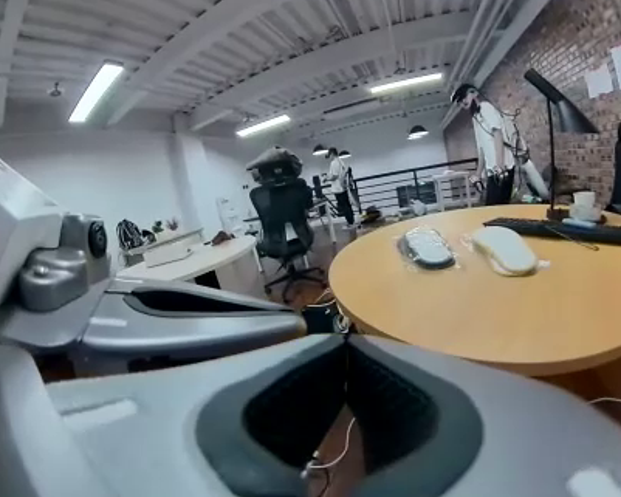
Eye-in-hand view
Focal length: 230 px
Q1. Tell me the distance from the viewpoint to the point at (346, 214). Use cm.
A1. Looks like 462 centimeters.

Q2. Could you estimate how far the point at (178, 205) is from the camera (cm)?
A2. Estimated at 439 centimeters.

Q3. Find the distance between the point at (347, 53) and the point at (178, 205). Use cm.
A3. Somewhere around 404 centimeters.

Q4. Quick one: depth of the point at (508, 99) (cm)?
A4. It's roughly 226 centimeters from the lens.

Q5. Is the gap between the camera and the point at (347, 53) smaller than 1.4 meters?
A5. no

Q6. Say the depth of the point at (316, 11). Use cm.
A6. Approximately 192 centimeters.

